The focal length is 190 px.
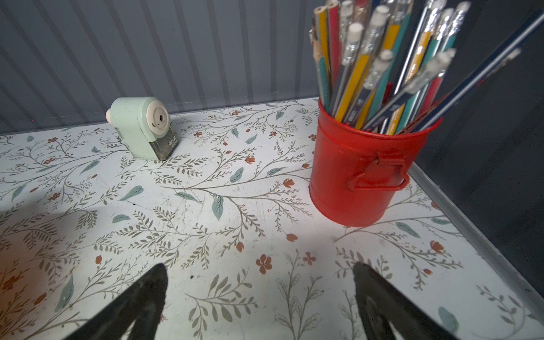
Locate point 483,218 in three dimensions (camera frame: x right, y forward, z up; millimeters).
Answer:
(285, 246, -63)

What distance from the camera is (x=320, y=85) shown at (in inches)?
6.12

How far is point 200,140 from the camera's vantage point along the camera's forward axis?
0.346 meters

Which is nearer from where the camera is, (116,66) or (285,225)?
(285,225)

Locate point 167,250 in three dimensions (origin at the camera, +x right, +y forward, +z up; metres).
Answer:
(-0.105, 0.209, -0.085)

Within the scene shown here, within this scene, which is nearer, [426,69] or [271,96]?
[426,69]

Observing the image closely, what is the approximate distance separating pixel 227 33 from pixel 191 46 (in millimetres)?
76

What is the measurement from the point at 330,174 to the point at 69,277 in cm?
28.1

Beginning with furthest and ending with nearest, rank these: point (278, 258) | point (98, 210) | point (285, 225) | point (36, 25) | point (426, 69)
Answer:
point (36, 25), point (98, 210), point (285, 225), point (278, 258), point (426, 69)

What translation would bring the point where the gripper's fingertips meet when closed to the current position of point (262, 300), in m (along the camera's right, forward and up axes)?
(-0.002, 0.076, -0.061)

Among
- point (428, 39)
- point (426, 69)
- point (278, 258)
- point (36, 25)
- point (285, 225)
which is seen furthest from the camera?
point (36, 25)

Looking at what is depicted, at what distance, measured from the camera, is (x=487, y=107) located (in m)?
0.237

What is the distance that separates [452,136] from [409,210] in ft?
0.495

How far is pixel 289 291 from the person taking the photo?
0.175 metres

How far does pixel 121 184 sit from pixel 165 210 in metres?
0.097

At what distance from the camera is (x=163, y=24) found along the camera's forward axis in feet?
1.133

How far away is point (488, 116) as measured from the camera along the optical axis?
9.30 inches

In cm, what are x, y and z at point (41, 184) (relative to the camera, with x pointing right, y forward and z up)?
(-33.7, 29.0, -2.5)

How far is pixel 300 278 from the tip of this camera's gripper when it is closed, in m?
0.105

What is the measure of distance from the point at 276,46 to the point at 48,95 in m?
0.493

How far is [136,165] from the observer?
0.308 meters

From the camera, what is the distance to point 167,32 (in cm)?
35.4

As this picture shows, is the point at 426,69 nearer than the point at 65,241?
Yes

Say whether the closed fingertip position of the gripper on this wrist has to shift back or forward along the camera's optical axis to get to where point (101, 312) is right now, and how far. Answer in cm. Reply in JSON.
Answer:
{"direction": "back", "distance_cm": 2.9}

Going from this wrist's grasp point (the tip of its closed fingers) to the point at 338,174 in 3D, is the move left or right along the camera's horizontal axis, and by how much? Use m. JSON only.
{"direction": "right", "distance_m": 0.069}

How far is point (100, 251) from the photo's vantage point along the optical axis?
0.212 metres

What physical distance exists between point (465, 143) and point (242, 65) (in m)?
0.390
